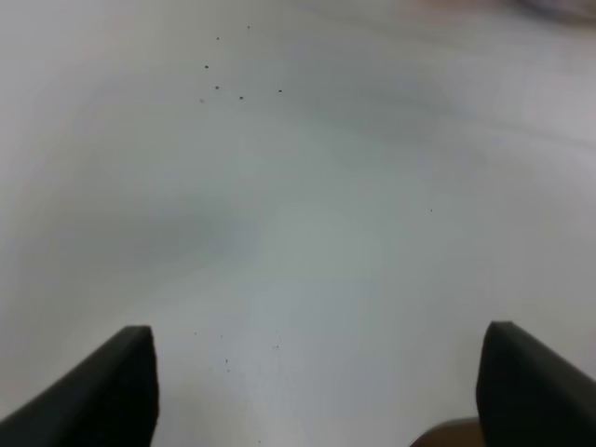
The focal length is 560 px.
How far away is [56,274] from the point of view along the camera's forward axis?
323mm

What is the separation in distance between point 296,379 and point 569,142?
0.222 meters

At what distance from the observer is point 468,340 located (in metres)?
0.331

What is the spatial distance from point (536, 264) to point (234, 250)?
0.592ft

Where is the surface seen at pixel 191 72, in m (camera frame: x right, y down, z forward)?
(-0.065, -0.091, 0.350)

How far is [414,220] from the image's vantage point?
0.342 m

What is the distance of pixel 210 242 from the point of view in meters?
0.332

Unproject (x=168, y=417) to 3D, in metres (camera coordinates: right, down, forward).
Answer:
(-0.071, 0.108, 0.312)

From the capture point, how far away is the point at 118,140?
0.340 meters

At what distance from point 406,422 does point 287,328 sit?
85mm

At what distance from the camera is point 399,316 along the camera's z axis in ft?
1.087

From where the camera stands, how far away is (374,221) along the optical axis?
1.117 ft

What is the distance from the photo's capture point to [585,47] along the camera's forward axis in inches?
14.54

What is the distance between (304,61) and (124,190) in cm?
13.5

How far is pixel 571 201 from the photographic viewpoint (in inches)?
13.79

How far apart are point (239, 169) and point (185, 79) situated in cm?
6.5

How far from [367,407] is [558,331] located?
121 millimetres

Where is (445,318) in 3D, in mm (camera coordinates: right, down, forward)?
(87, 58, 333)
